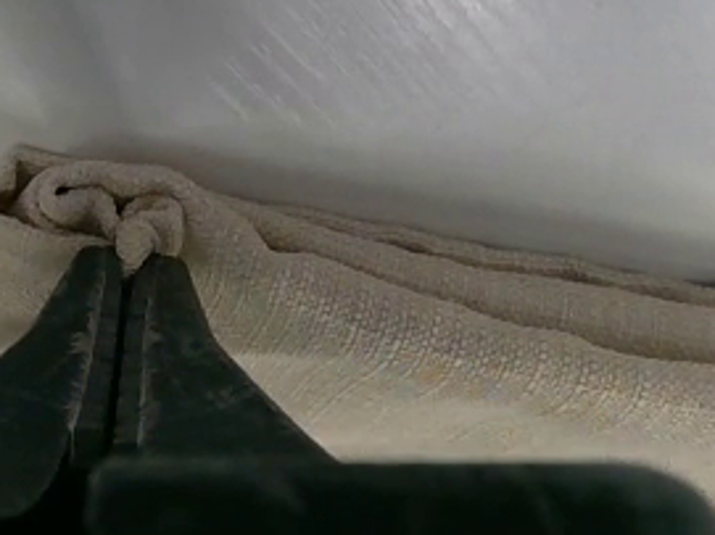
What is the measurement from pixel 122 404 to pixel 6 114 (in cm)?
6.4

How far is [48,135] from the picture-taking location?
14.1 centimetres

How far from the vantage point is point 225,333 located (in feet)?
0.547

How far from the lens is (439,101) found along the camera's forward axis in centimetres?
13.7

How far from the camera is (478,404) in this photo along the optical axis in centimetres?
18.2

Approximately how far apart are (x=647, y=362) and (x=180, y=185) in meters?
0.080

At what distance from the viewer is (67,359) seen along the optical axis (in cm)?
9.9

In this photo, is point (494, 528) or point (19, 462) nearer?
point (494, 528)

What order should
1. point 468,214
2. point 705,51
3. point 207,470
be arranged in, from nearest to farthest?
point 207,470
point 705,51
point 468,214

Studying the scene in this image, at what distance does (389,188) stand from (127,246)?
3.8cm

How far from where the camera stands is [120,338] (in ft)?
0.355

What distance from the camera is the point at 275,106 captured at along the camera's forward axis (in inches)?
5.38

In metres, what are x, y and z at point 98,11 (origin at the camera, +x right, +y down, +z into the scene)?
(-0.032, -0.032, 0.123)

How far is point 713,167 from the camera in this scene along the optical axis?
0.484 ft

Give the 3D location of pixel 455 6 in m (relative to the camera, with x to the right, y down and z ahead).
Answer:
(0.011, -0.031, 0.124)

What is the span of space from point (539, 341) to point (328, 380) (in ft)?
0.114

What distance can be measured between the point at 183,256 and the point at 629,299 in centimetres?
6.9

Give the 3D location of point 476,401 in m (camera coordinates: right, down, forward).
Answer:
(0.019, 0.022, 0.181)

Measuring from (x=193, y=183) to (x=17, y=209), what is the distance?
27 millimetres

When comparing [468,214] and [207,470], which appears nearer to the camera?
[207,470]

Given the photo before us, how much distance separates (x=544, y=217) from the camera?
156 mm

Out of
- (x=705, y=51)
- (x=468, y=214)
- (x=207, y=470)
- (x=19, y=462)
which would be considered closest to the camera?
(x=207, y=470)
